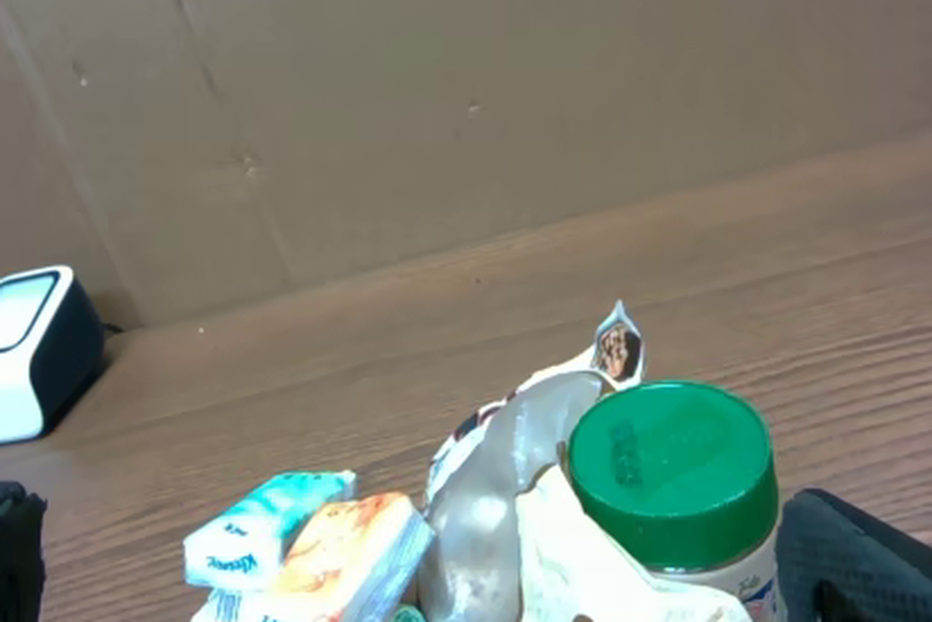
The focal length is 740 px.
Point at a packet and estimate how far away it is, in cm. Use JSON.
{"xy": [236, 543], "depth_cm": 31.0}
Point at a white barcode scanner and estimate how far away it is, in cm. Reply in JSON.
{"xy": [19, 363], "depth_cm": 52.0}
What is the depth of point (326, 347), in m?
0.538
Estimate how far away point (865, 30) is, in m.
0.558
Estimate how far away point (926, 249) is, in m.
0.438
